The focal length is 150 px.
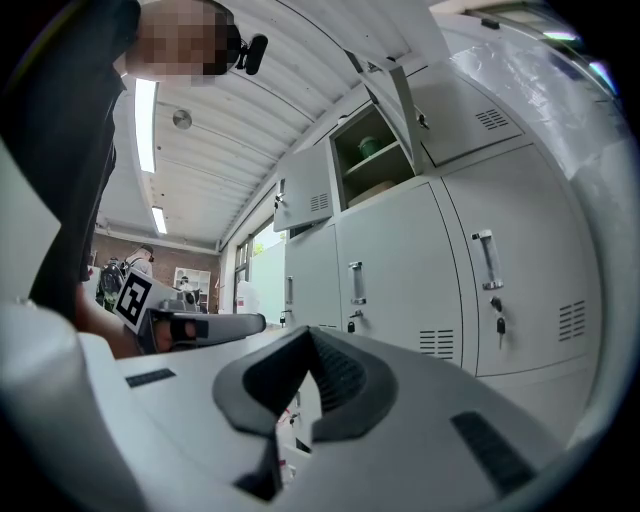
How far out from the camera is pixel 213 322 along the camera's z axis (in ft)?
0.46

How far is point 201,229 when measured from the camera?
3.35 metres

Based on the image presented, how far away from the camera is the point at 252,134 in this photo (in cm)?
141.0

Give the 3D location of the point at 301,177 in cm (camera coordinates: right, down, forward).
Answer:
(-5.7, -33.3, 61.2)

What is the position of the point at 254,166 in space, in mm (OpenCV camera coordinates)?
(-847, -1242, 1879)

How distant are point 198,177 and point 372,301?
274.3 cm

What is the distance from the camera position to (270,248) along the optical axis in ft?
8.30

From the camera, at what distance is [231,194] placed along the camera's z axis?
7.765 ft

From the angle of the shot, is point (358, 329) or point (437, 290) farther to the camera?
point (358, 329)

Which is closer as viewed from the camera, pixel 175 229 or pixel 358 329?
pixel 358 329

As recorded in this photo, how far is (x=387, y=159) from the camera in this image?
465mm

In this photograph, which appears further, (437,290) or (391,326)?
(391,326)

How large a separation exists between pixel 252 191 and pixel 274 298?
1811mm

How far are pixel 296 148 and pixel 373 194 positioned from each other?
159.0 cm

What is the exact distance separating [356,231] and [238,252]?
4061 mm

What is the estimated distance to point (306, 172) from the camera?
60.7 cm

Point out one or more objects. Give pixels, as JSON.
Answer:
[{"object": "ceiling strip light", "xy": [146, 111]}]

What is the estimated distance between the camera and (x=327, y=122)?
1.22 meters
